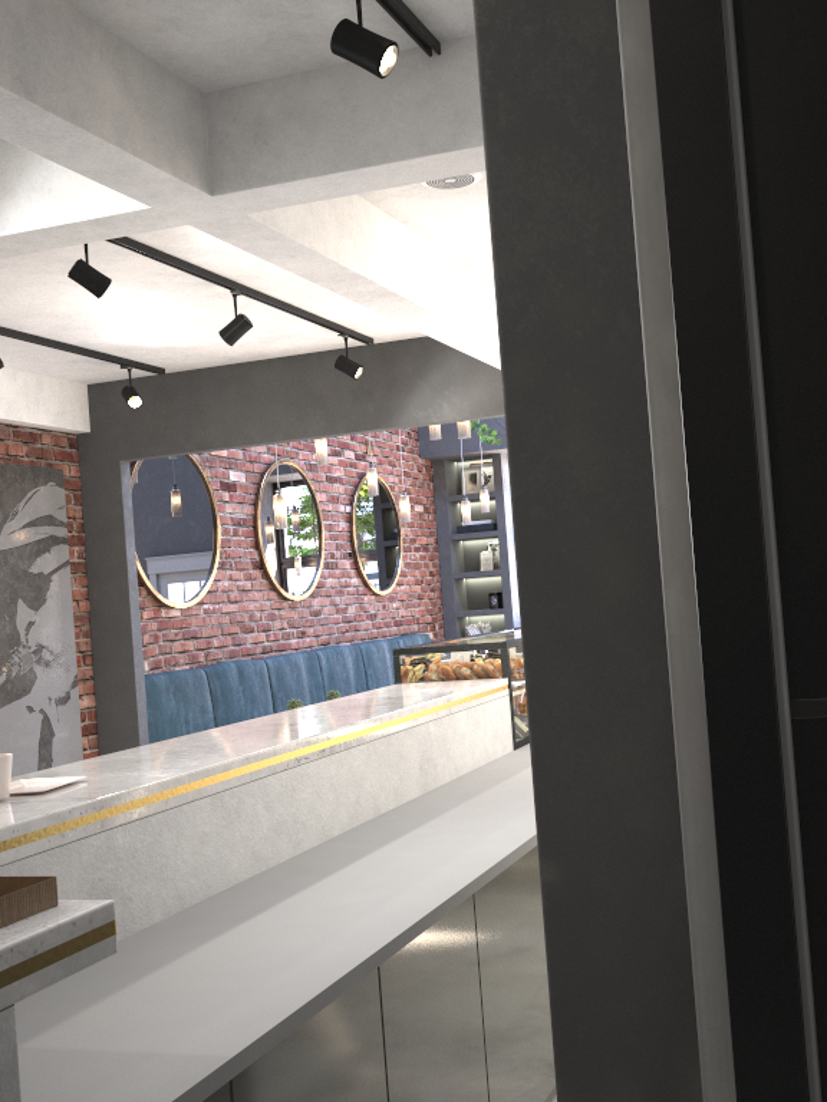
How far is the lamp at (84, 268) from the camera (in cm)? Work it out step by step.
Endpoints: (75, 261), (109, 285)
True size: about 15.5 cm
Size in the image = sqrt((109 - 75)^2 + (285 - 261)^2) = 42 px
Focal length: about 1270 px
Distance from the camera = focal length * true size / size in the image = 1270 * 15.5 / 42 = 468.7 cm
